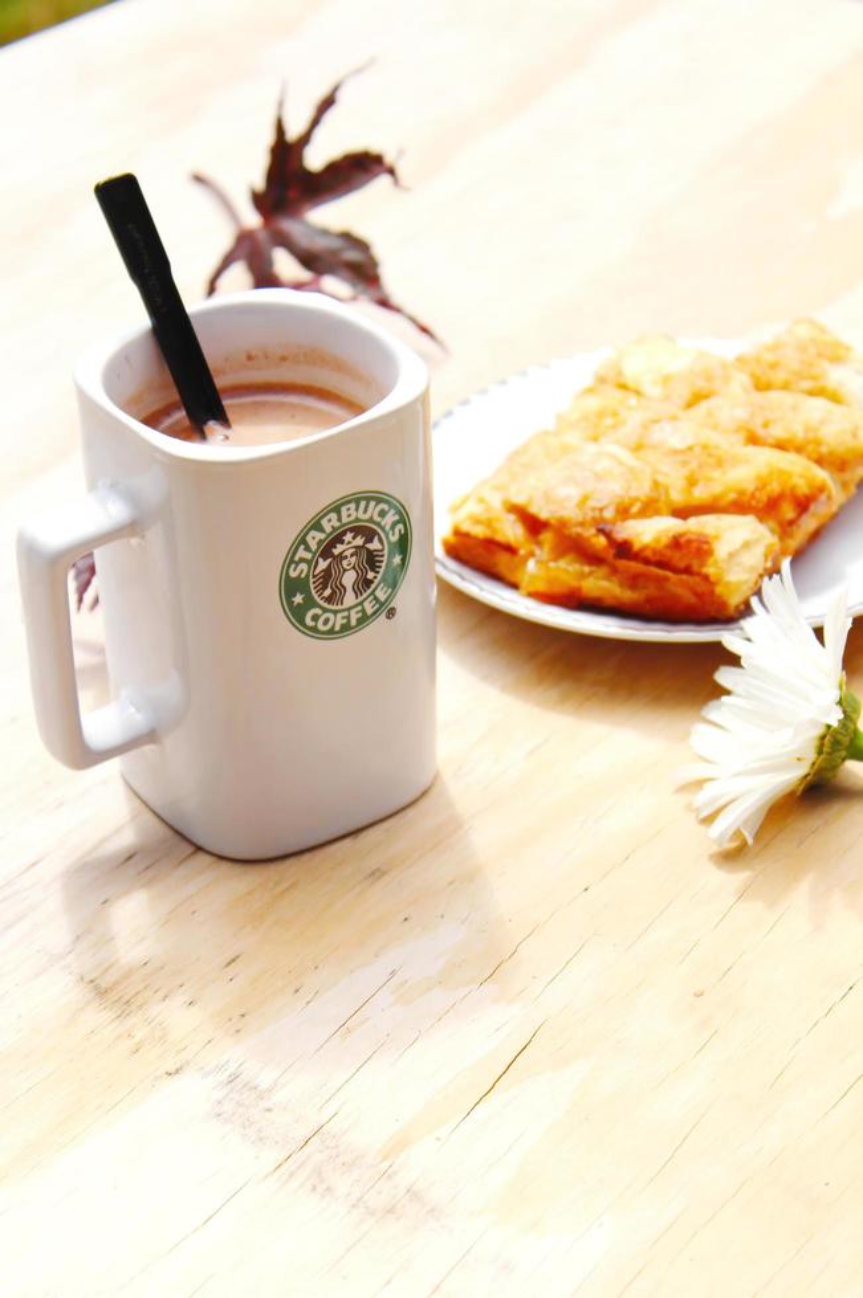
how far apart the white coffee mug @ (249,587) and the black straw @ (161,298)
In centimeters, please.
7.1 centimeters
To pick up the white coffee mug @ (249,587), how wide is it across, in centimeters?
9.5 centimeters
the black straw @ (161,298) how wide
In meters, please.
0.008 meters
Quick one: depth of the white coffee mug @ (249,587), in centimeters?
56.2 centimeters
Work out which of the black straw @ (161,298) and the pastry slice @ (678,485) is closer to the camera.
the black straw
